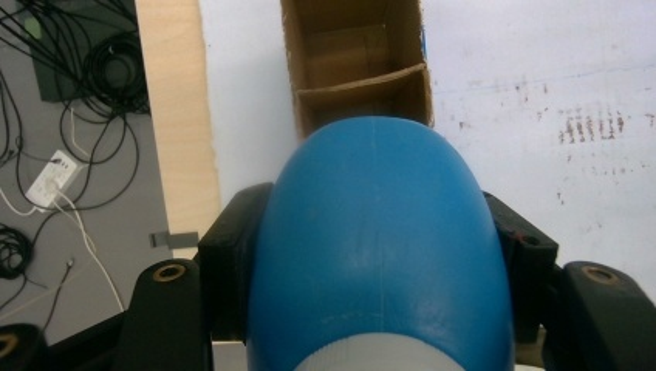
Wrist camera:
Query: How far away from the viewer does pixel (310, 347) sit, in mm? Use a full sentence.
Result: Pixel (310, 347) sits 61 millimetres from the camera.
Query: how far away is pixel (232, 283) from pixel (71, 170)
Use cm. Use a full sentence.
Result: The straight-line distance between pixel (71, 170) and pixel (232, 283) is 143.1 centimetres.
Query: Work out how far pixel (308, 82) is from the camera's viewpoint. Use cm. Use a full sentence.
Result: Measured from the camera, pixel (308, 82) is 39.3 centimetres away.
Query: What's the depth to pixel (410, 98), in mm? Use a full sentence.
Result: In camera coordinates, pixel (410, 98) has a depth of 288 millimetres.
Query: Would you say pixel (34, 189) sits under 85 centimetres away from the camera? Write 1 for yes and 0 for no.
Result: 0
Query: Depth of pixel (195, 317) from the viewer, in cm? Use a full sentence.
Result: The z-distance from the camera to pixel (195, 317) is 5.7 centimetres.
